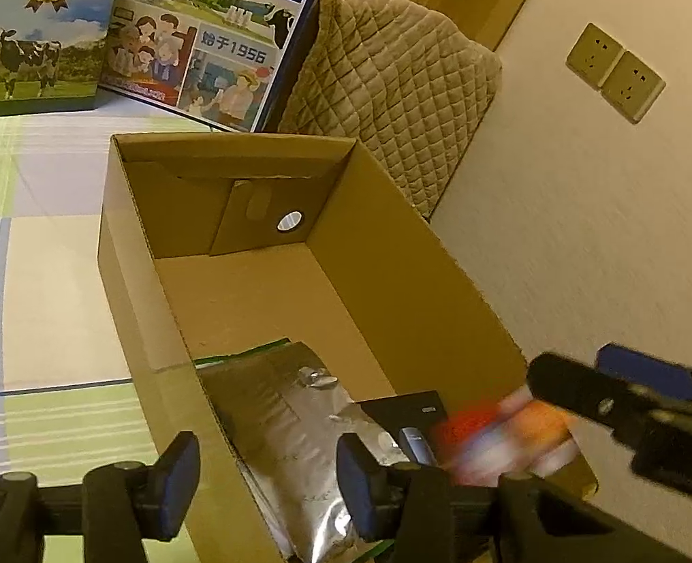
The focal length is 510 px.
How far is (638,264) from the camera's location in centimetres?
68.2

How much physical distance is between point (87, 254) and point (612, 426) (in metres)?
0.390

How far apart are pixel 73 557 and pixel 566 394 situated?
275 mm

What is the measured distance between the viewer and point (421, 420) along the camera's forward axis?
1.183 feet

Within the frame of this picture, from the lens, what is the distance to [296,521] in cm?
25.6

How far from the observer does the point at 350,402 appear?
32.9 centimetres

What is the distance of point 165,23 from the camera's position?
49.1 cm

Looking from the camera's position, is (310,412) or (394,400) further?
(394,400)

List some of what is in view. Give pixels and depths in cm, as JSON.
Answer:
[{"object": "silver foil bag", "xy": [291, 433], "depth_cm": 29.7}, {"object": "open cardboard box", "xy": [419, 242], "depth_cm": 38.8}]

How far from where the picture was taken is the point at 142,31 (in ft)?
1.629

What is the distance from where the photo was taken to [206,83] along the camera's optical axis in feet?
1.779

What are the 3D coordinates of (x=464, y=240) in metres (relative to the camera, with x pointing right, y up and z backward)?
(0.228, 0.081, -0.963)

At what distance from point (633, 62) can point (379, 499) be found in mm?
803

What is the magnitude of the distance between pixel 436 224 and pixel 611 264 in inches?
15.07

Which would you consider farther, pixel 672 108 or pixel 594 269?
pixel 594 269

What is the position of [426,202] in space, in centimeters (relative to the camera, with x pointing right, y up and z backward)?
(15.7, 15.4, -97.3)

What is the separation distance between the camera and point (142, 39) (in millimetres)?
504

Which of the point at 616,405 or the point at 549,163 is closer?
the point at 616,405
